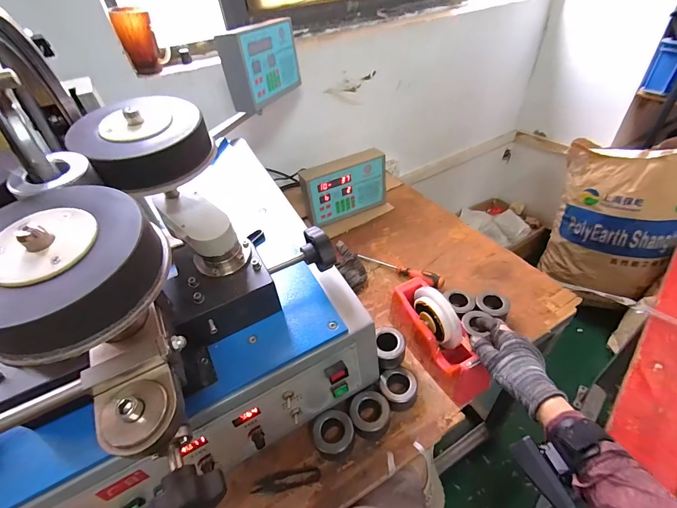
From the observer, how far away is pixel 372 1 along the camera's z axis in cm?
96.8

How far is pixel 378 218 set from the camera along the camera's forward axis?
90.3 cm

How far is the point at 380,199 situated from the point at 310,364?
60.8 cm

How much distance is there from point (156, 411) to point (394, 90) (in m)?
1.108

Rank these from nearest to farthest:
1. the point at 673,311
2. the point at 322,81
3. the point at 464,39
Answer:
the point at 673,311 < the point at 322,81 < the point at 464,39

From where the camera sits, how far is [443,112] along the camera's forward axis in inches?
50.12

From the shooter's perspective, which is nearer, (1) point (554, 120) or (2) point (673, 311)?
(2) point (673, 311)

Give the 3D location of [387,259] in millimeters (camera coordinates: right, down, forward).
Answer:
(117, 13, 785)

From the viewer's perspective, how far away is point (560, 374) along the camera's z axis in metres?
1.306

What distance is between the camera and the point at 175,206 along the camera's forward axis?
0.416 meters

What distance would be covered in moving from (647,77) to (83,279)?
150.9cm

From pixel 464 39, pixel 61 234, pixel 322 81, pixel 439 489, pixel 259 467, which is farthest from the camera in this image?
pixel 464 39

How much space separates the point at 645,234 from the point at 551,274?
12.78 inches

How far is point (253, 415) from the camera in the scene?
0.428m

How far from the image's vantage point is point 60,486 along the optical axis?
1.103 feet

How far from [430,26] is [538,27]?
499 millimetres

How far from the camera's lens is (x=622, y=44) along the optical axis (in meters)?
1.058

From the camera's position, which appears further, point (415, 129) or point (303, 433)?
point (415, 129)

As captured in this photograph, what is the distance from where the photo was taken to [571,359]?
1.300m

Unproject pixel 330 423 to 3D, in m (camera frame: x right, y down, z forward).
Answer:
(-0.012, 0.268, 0.522)

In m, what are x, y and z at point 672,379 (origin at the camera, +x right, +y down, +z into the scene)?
(0.498, 0.188, 0.491)

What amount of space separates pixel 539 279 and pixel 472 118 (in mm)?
913

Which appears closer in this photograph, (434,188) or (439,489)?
(439,489)
